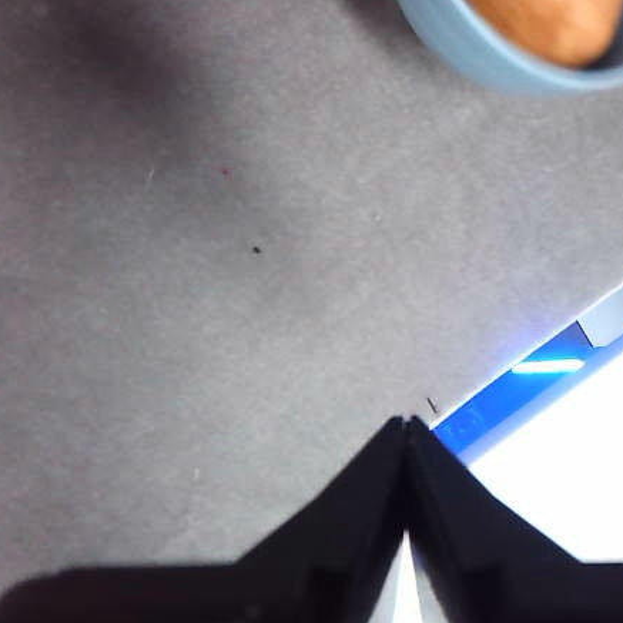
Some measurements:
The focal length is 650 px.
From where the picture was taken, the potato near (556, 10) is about 10.1 inches away.
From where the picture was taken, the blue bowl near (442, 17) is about 9.4 inches away.
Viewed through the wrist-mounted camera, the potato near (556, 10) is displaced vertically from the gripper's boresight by 3.6 inches up.
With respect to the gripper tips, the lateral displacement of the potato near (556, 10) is 2.3 inches to the right.
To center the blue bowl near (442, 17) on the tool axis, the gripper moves 0.5 inches to the right and 3.4 inches up.
